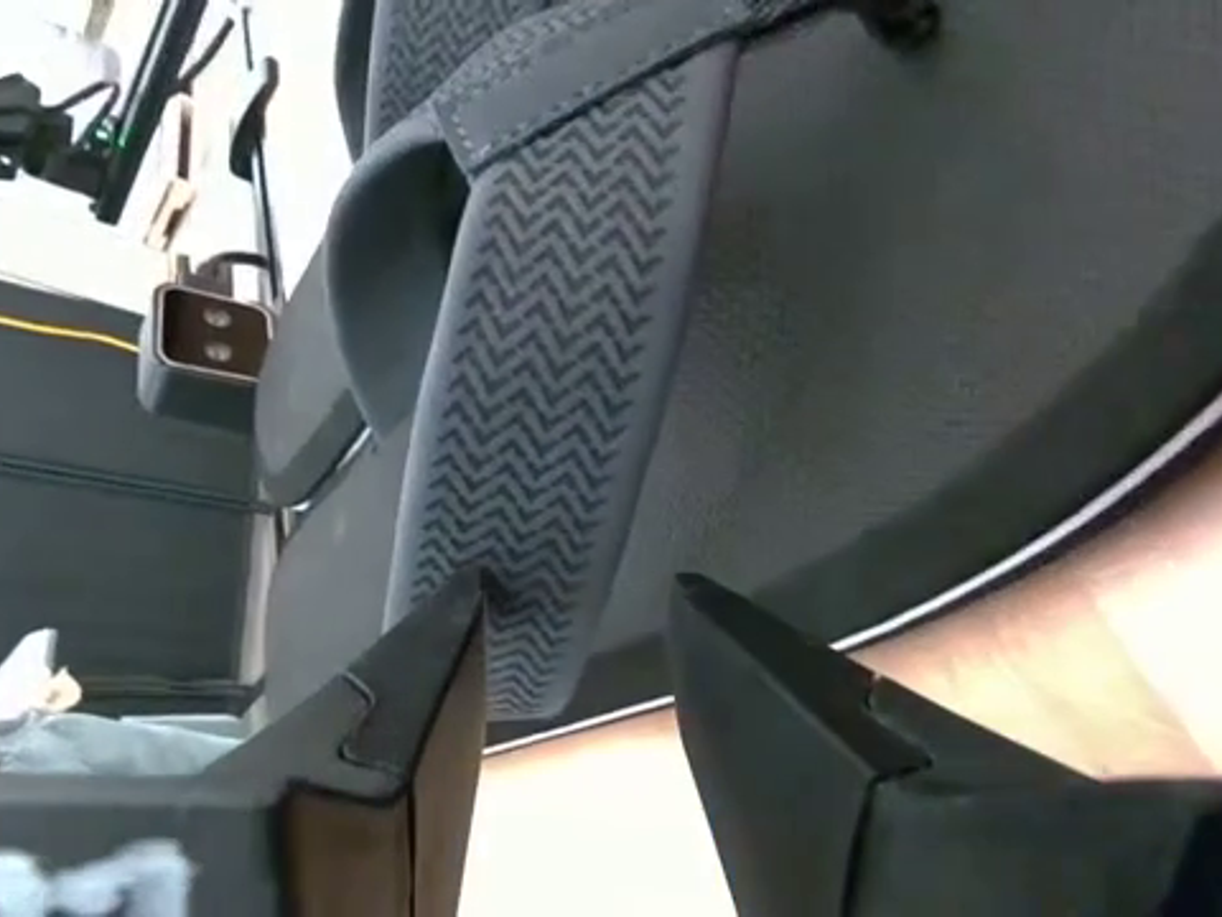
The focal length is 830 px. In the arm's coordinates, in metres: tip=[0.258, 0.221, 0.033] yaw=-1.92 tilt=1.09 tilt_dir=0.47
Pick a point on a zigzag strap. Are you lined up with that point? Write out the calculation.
Zigzag strap: pixel (543, 334)
Where the gripper would land if lowered vertically: (575, 602)
Error right in the picture ≈ 0.015 m, ignoring height (the point only appears left of the landing spot because of the viewpoint)
Error up in the picture ≈ 0.029 m
Picture right, in the arm's axes = (cos(yaw), sin(yaw)) = (cos(-1.92), sin(-1.92)) = (-0.342, -0.940)
Picture up, in the arm's axes = (-sin(yaw), cos(yaw)) = (0.940, -0.342)
Move = error right · picture right + error up · picture up = 0.015 · (-0.342, -0.940) + 0.029 · (0.940, -0.342) = (0.022, -0.024) m
Target = tip + move = (0.258, 0.221) + (0.022, -0.024) = (0.280, 0.197) m
Length of the move = √(0.022² + (-0.024)²) = 0.033 m
Lined up (within 0.02 m)? 0.033 ≥ 0.02, so no
